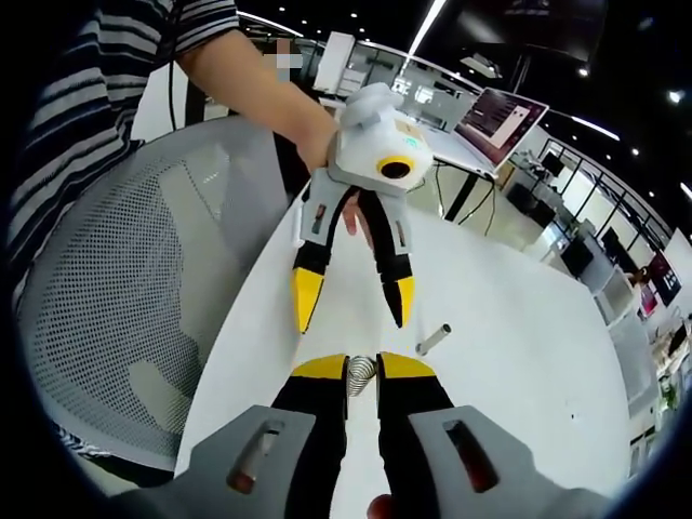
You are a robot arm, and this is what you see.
**Question:** What's the z-distance of the spot at pixel [544, 310] from the camera?
**Answer:** 39.2cm

**Question:** How much distance separates the camera from the spot at pixel [524, 267]?
**Answer:** 50.5cm

**Question:** So is the spot at pixel [224, 393] further from the camera than 7cm, would you say?
**Answer:** yes

**Question:** What depth does the camera see the spot at pixel [433, 115] at?
**Answer:** 410.9cm

**Question:** Camera distance of the spot at pixel [370, 88]?
**Answer:** 13.8cm

